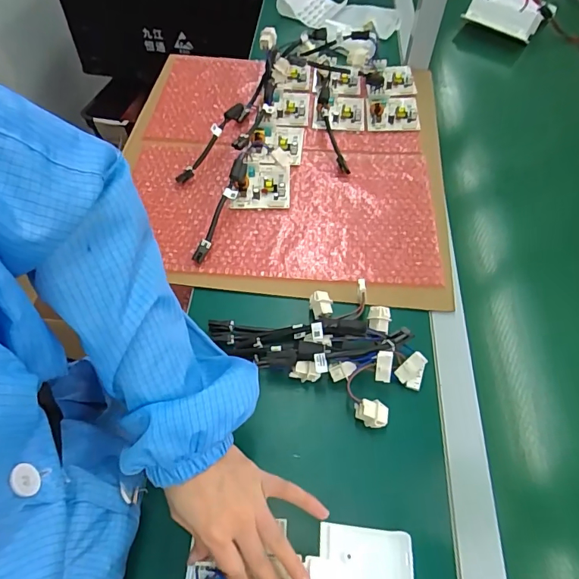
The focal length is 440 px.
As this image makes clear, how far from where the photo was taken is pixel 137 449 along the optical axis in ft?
0.993

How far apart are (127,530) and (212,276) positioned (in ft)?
0.978

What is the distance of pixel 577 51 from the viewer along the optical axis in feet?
3.314

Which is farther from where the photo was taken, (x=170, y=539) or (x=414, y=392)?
(x=414, y=392)

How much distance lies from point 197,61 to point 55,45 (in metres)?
0.757

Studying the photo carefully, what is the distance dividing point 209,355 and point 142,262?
0.126 metres

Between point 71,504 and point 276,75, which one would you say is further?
point 276,75

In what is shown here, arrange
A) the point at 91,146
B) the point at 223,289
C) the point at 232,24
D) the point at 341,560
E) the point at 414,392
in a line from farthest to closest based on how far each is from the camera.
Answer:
the point at 232,24, the point at 223,289, the point at 414,392, the point at 341,560, the point at 91,146

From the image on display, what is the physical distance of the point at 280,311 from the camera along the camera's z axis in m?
0.547

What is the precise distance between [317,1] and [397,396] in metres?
0.931

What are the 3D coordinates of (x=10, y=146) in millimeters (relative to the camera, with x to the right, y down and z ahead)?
(-139, -71, 218)

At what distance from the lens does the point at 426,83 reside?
0.796 meters

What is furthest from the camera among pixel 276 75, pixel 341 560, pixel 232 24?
pixel 232 24

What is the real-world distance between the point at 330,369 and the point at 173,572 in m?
0.239

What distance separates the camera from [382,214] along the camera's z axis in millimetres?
624

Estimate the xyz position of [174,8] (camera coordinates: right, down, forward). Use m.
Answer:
(-0.312, -0.763, 1.187)

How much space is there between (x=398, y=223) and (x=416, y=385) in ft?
0.784

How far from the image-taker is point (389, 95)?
78.3 centimetres

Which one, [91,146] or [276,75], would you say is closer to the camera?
[91,146]

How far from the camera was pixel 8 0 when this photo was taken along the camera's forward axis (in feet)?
4.027

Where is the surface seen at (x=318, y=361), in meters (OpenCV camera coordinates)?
(0.031, 0.077, 0.463)

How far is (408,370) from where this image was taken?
0.476m

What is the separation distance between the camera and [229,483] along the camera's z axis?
33.5 cm
